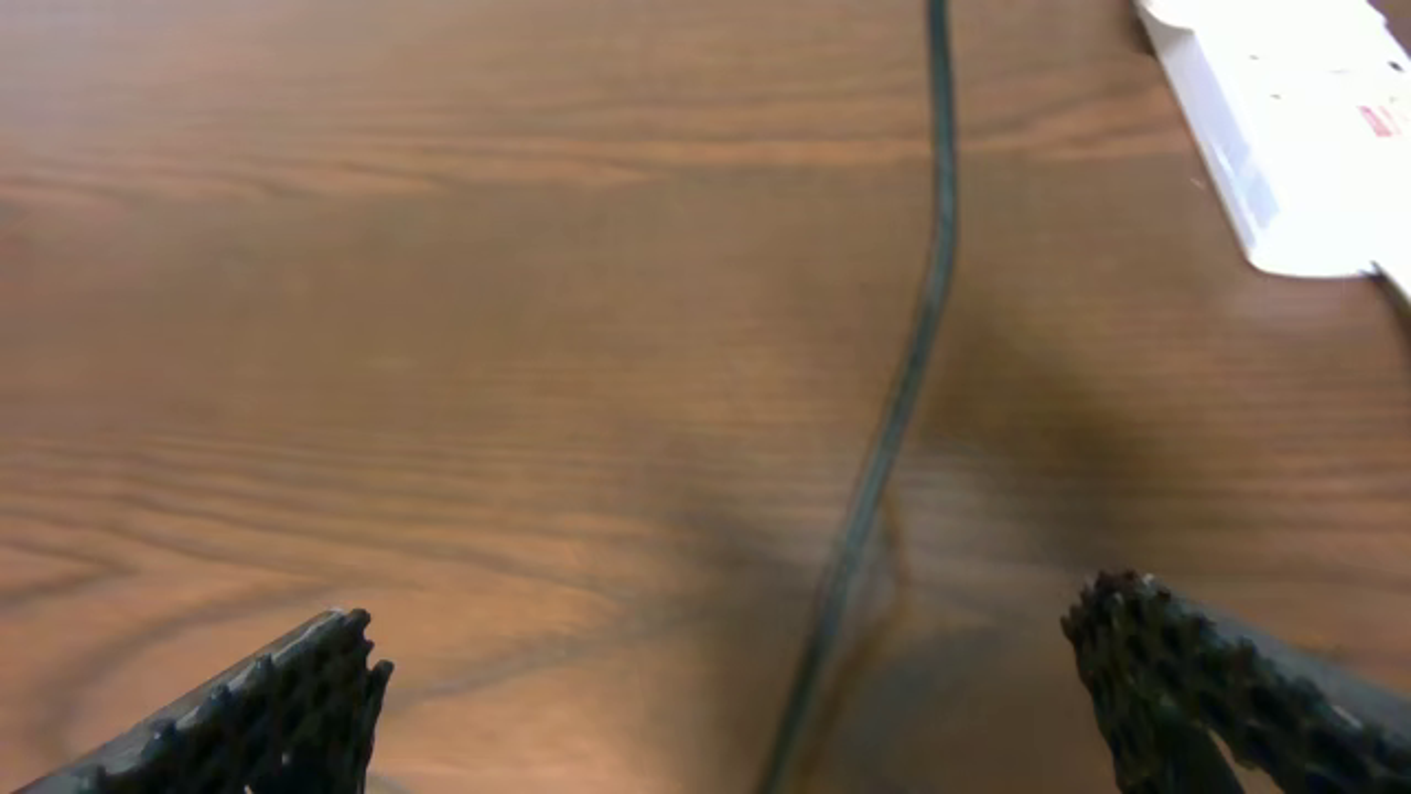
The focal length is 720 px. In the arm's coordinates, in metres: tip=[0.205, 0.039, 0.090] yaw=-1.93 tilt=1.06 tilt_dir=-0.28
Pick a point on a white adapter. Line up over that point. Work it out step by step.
White adapter: pixel (1286, 67)
Where the gripper would land: (754, 769)
Offset right in the image: about 0.195 m
Offset up in the image: about 0.208 m
Image right, in the arm's axes = (cos(yaw), sin(yaw)) = (cos(-1.93), sin(-1.93)) = (-0.352, -0.936)
Image up, in the arm's axes = (-sin(yaw), cos(yaw)) = (0.936, -0.352)
Move = offset right * image right + offset up * image up = 0.195 * (-0.352, -0.936) + 0.208 * (0.936, -0.352) = (0.126, -0.256) m
Target = tip + move = (0.205, 0.039) + (0.126, -0.256) = (0.331, -0.217) m
Length of the move = sqrt(0.126^2 + (-0.256)^2) = 0.285 m
Lined up before moving (within 0.02 m)? 0.285 >= 0.02, so no
